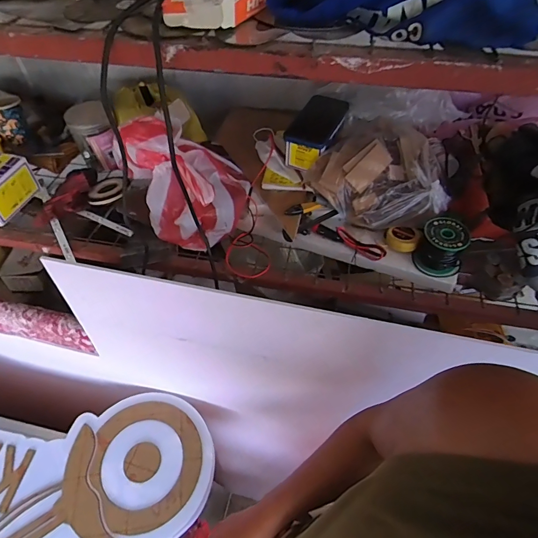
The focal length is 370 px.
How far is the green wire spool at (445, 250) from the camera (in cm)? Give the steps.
Edges: (454, 218), (429, 276)
Actual size ≈ 10.7 cm
Apparent size = √((454 − 429)² + (276 − 218)²) = 63 px
Depth = focal length × actual size / apparent size = 370 × 10.7 / 63 = 62.8 cm
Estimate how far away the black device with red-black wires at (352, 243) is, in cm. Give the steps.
Edges: (317, 224), (384, 257)
Actual size ≈ 13.4 cm
Apparent size = √((384 − 317)² + (257 − 224)²) = 75 px
Depth = focal length × actual size / apparent size = 370 × 13.4 / 75 = 66.1 cm
